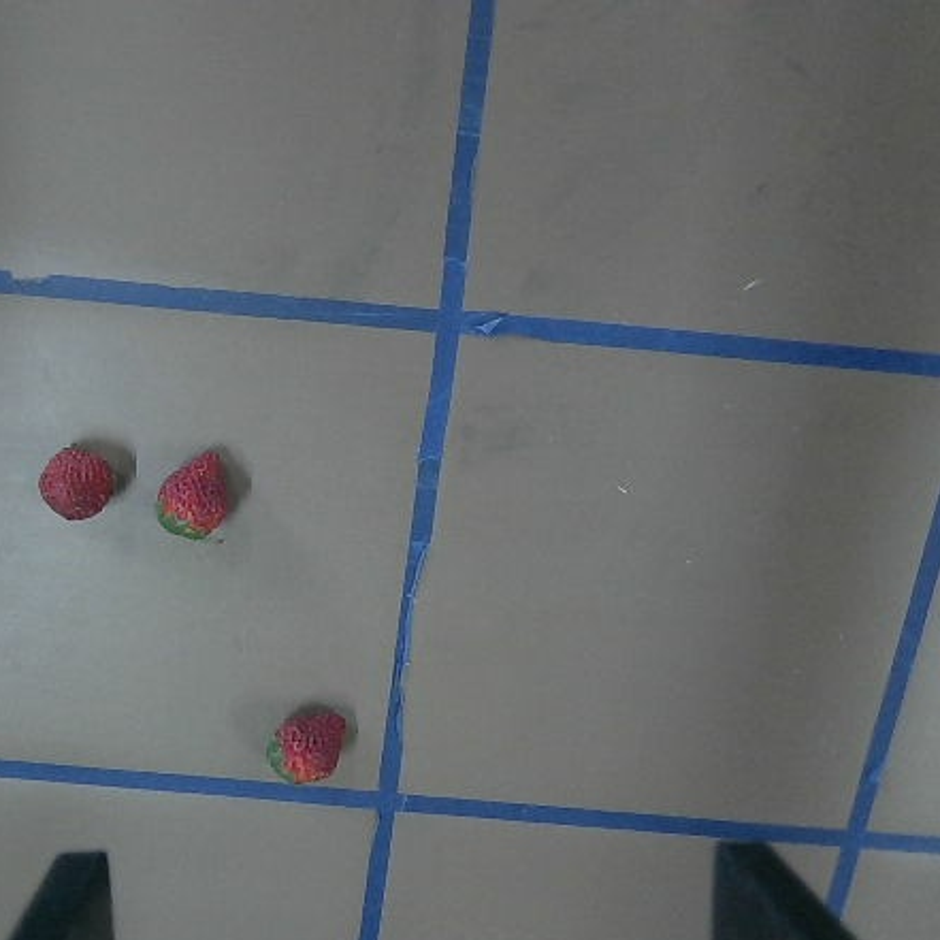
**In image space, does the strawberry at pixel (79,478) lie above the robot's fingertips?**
yes

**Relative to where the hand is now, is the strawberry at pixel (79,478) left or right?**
left

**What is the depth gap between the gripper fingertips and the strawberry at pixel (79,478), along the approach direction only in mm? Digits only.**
266

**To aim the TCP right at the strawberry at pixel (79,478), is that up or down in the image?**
up

